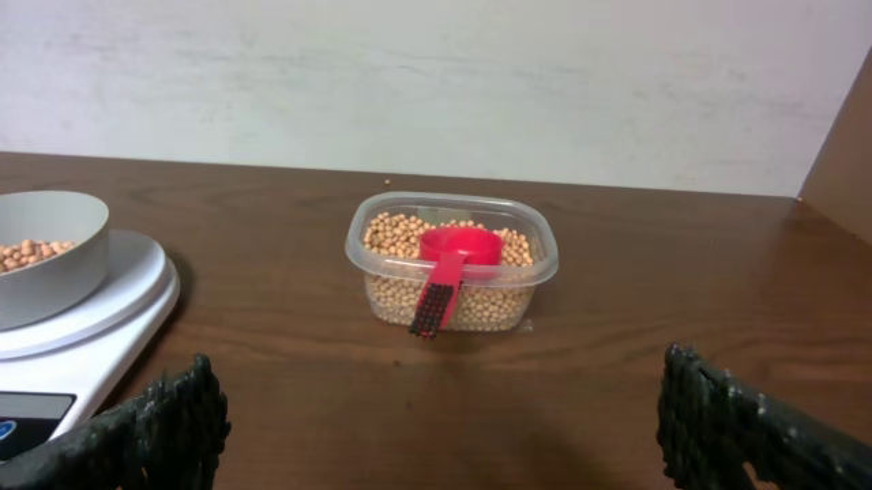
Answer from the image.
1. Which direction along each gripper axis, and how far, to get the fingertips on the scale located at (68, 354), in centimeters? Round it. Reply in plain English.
Move the gripper 23 cm to the left, 11 cm down and 15 cm forward.
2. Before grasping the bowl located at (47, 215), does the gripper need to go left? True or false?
true
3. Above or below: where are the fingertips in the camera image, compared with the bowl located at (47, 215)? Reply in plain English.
The fingertips appear below the bowl located at (47, 215) in the camera image.
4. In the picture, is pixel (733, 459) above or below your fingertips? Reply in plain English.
Pixel (733, 459) appears below the fingertips in the picture.
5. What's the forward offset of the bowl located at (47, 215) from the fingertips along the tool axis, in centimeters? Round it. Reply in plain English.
Still 23 cm.
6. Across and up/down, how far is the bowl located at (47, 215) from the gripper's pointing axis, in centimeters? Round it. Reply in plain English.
The alignment correction needed for the bowl located at (47, 215) in the gripper frame is 29 cm to the left and 5 cm down.
